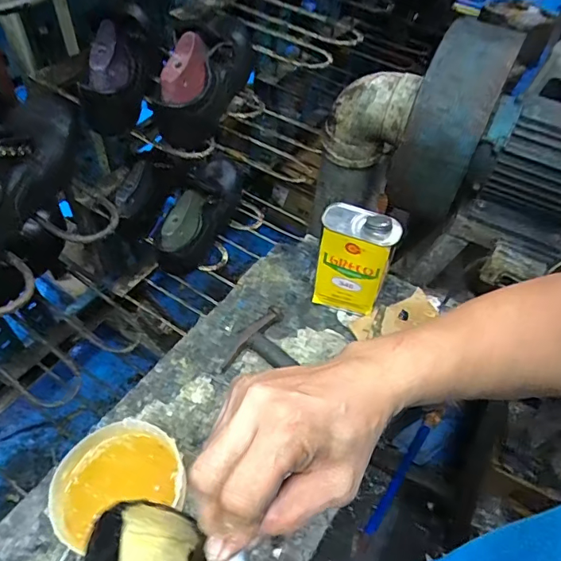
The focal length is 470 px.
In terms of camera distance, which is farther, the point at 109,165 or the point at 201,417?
the point at 109,165

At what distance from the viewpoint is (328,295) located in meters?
0.782

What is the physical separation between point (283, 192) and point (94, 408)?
3.213 feet

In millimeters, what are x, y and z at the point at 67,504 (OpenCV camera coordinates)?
(-255, 268, 567)

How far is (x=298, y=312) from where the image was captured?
802 millimetres

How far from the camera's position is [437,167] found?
2.260 ft

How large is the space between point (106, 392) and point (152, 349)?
17.9cm

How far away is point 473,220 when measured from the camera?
76.2 cm

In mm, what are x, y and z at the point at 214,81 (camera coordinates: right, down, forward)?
(-94, -286, 680)

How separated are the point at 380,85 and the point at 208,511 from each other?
0.690m

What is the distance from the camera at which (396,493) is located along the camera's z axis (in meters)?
1.208

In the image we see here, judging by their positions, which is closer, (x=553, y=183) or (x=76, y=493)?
(x=76, y=493)

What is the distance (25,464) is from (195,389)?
0.898 m

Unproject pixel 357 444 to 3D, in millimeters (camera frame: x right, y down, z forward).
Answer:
(45, 96, 278)

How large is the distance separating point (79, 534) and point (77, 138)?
48.2 cm

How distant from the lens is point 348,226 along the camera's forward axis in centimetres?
67.4

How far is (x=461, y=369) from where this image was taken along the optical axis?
339 mm

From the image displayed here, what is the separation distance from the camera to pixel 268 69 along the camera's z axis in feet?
4.145

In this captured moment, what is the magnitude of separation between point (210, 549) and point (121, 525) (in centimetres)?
10.7

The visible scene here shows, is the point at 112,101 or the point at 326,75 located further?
the point at 326,75

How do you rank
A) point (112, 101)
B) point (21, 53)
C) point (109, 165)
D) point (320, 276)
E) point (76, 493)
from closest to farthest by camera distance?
1. point (76, 493)
2. point (112, 101)
3. point (320, 276)
4. point (21, 53)
5. point (109, 165)

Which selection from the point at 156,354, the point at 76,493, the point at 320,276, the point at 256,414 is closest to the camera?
the point at 256,414

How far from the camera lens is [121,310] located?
4.610 feet
